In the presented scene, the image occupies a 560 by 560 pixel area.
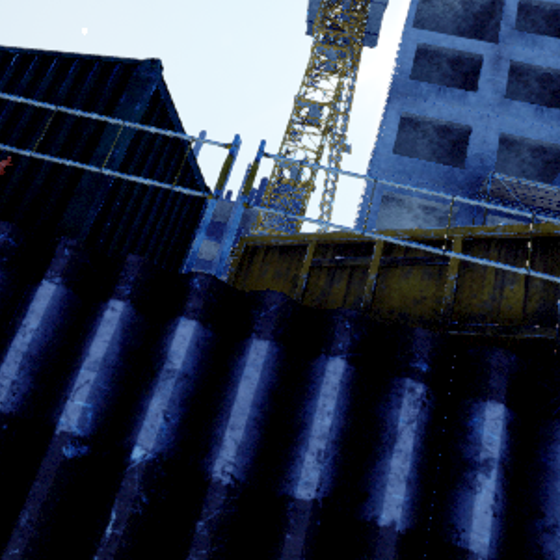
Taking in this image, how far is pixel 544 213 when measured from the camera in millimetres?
22455

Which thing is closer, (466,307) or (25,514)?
(25,514)

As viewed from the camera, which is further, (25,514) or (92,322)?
(92,322)

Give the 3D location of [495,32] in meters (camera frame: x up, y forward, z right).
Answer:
(12.47, 30.05, 10.80)

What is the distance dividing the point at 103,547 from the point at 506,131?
2445cm

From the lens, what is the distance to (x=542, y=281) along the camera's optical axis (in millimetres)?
5220

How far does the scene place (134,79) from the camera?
6.06m

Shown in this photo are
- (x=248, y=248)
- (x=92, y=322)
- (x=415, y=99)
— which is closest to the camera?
(x=92, y=322)

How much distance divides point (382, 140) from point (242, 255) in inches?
722

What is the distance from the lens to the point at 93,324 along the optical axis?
156 inches

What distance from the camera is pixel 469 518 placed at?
11.4 feet

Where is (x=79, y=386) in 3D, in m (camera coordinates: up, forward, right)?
(-0.67, 3.72, -1.27)

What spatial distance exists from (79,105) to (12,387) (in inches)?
133

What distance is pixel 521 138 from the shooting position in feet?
79.7

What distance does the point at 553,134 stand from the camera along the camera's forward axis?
24.2 meters

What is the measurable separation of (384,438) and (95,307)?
2.09m

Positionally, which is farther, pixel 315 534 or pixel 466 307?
pixel 466 307

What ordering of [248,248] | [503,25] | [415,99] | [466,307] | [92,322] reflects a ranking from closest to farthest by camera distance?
[92,322], [466,307], [248,248], [415,99], [503,25]

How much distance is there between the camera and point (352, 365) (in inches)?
152

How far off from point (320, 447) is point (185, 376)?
96cm

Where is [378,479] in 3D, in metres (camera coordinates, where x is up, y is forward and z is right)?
(-1.18, 3.58, 0.58)

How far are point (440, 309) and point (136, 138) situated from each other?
352 cm

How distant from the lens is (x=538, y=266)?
530cm
